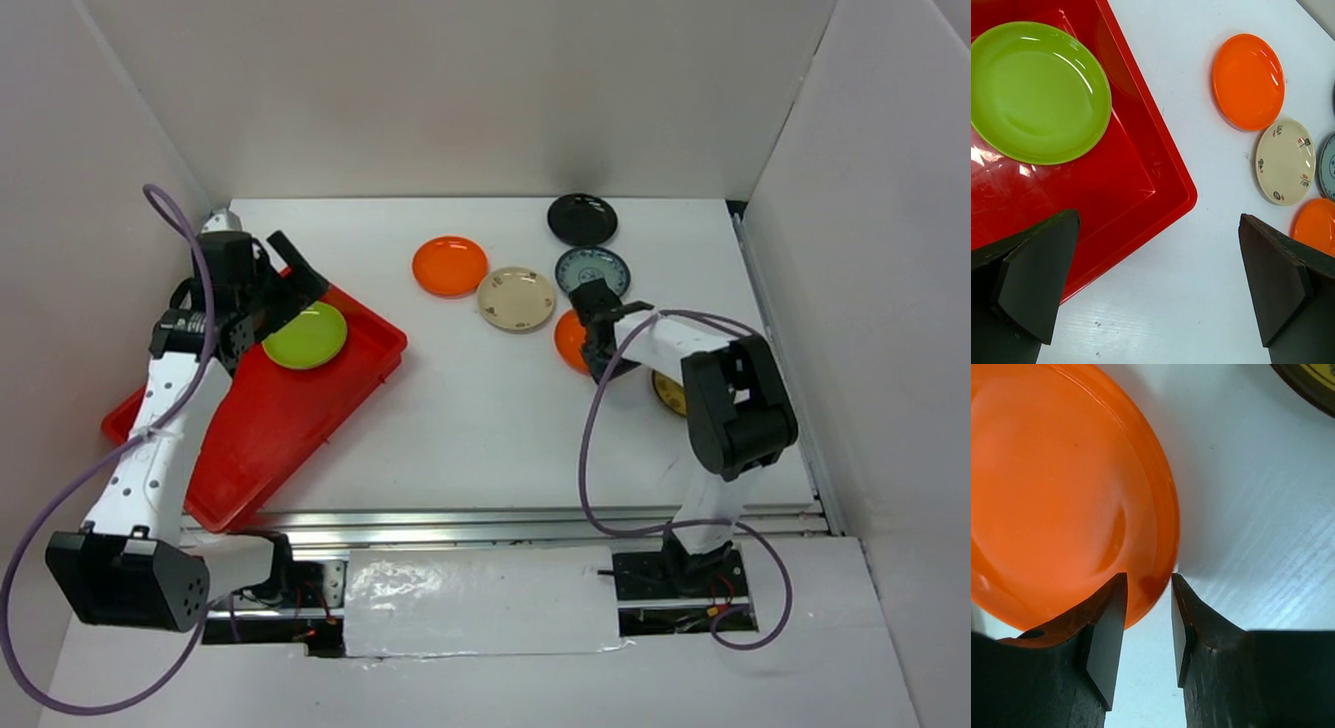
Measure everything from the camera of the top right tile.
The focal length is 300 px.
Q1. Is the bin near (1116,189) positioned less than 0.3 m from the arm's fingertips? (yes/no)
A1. yes

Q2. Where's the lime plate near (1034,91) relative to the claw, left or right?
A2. left

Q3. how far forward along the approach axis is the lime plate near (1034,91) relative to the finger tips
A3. 0.201 m

